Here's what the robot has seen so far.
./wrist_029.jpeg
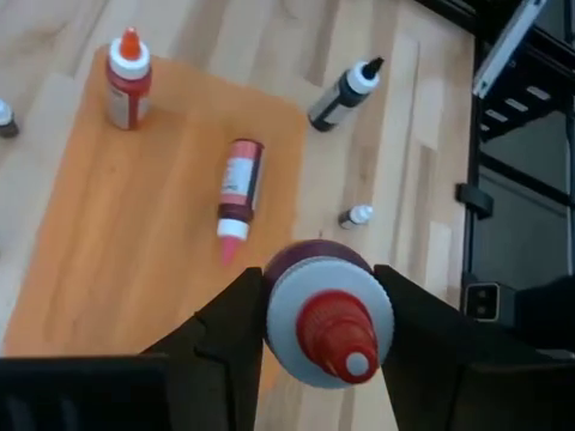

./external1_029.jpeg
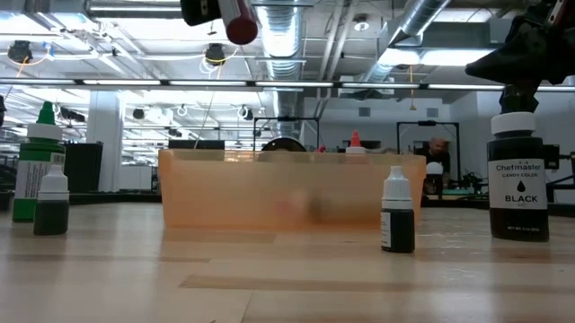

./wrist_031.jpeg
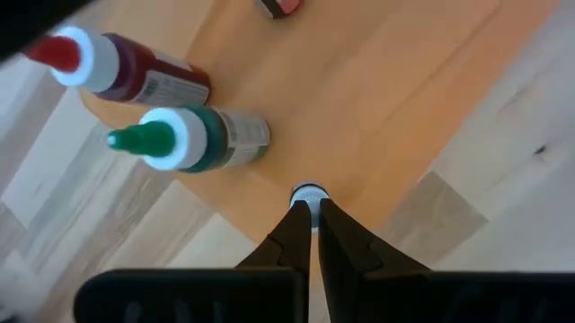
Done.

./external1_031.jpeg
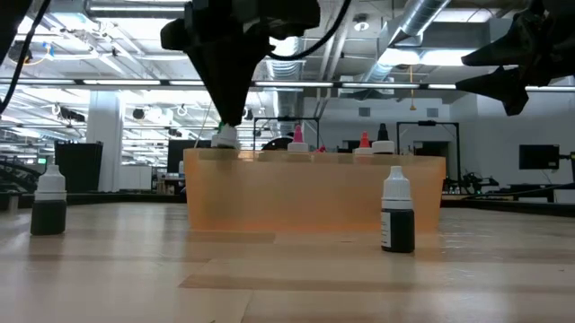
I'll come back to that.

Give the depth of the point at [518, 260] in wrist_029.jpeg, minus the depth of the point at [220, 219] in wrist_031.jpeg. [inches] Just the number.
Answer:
63.9
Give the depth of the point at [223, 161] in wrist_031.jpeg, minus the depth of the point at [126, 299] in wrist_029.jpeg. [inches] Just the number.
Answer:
-7.2
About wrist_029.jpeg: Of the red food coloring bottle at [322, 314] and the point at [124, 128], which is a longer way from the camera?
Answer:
point at [124, 128]
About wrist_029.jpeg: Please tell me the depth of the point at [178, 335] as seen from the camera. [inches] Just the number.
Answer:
2.6
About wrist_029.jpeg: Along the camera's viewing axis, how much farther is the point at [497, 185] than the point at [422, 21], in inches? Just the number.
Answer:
52.7
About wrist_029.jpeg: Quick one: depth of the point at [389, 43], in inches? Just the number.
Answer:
21.3
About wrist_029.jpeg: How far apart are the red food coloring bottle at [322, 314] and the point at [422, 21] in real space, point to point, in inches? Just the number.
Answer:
24.8
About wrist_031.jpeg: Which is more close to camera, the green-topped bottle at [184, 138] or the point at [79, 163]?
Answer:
green-topped bottle at [184, 138]
